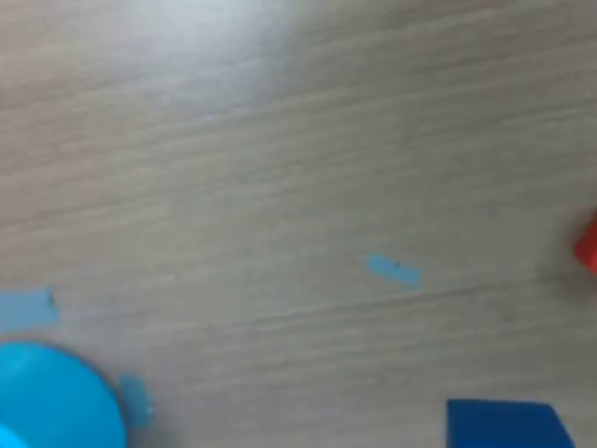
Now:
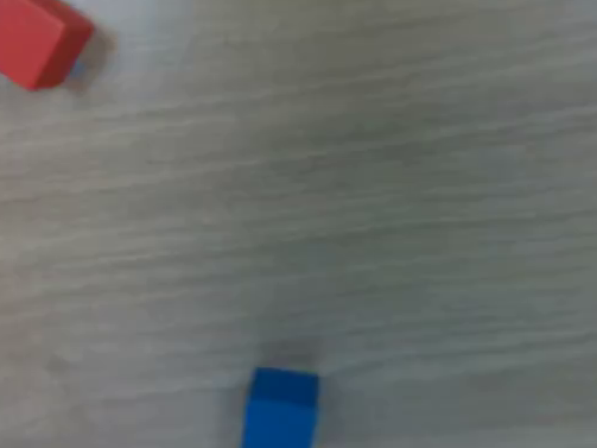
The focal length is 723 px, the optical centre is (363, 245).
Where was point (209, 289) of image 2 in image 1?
out of view
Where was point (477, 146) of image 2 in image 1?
out of view
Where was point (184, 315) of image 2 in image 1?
out of view
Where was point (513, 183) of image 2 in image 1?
out of view
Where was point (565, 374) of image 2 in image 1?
out of view
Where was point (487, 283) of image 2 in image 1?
out of view
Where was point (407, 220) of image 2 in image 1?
out of view
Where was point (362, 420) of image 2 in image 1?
out of view
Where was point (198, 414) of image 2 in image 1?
out of view
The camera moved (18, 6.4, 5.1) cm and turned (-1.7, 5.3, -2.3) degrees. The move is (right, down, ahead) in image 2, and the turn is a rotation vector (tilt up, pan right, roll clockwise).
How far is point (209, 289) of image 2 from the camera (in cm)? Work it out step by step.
Same point in image 1: out of view, so can't triangulate
Depth ≈ 27.2 cm
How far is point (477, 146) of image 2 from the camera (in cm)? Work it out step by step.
Same point in image 1: out of view, so can't triangulate
Depth ≈ 26.1 cm
